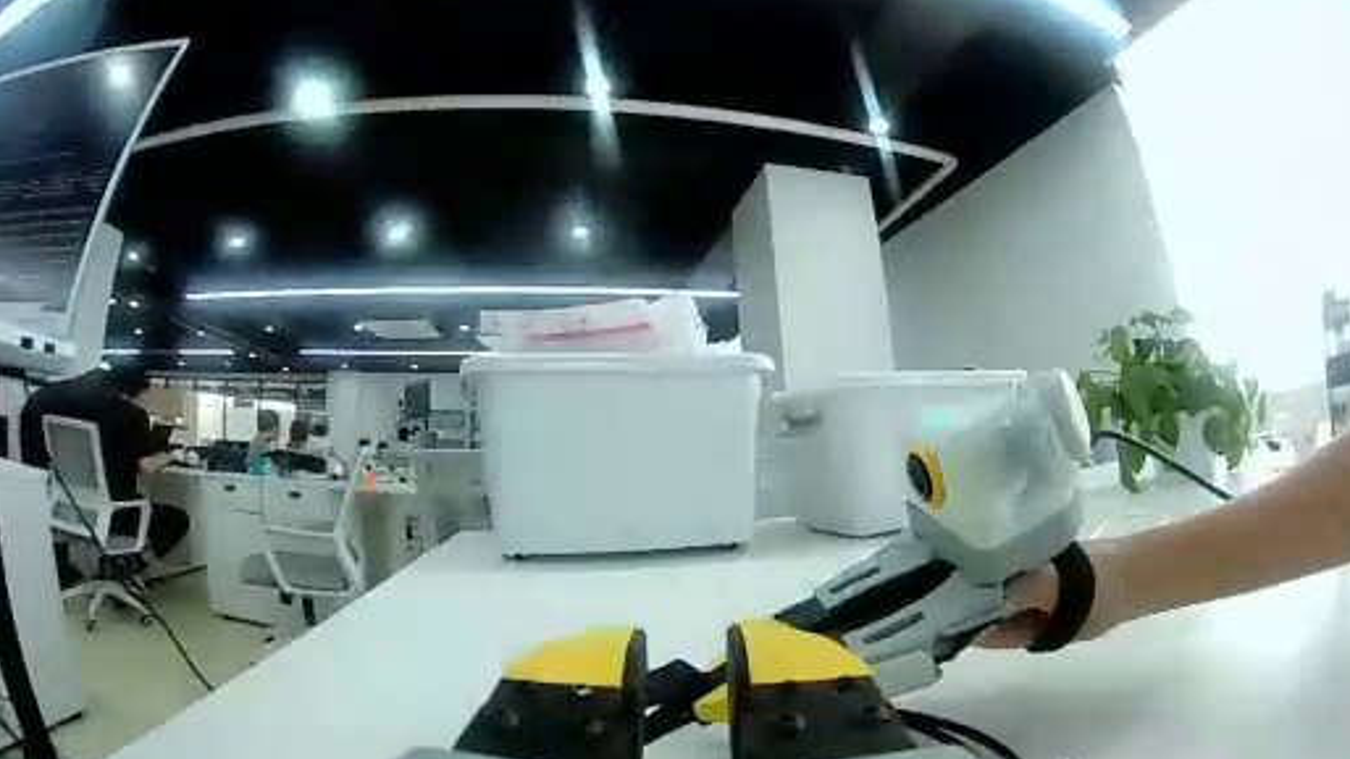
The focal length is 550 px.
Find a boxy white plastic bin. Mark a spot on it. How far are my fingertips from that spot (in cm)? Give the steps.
Where the fingertips would meet: at (678, 569), depth ≈ 12.4 cm
Boxy white plastic bin: at (613, 453), depth ≈ 73.1 cm
Ahead = object depth - fingertip depth = 73.1 - 12.4 = 60.7 cm
Right of the fingertips ≈ -9.9 cm
Down from the fingertips ≈ 8.0 cm
Distance = √(ahead² + right² + down²) = √(60.7² + (-9.9)² + 8.0²) = 62.0 cm
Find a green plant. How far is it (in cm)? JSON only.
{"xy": [1156, 379], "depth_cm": 70.0}
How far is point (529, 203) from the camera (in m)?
4.028
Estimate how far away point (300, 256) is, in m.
4.278
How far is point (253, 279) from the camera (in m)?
4.326
